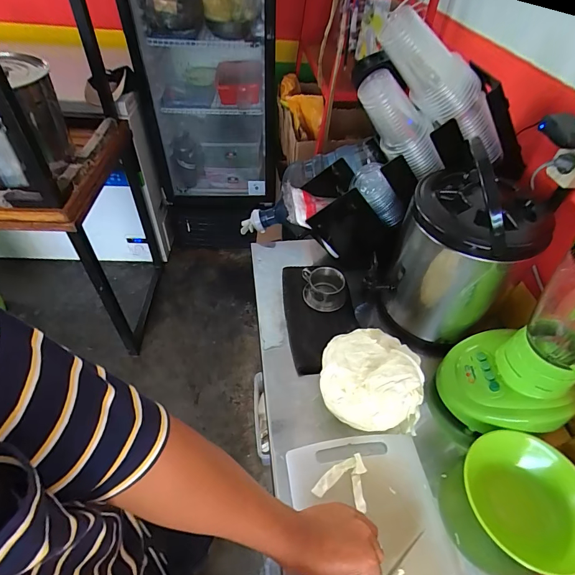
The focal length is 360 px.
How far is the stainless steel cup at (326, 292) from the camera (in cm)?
76.1
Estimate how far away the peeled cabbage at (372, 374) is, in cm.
60.0
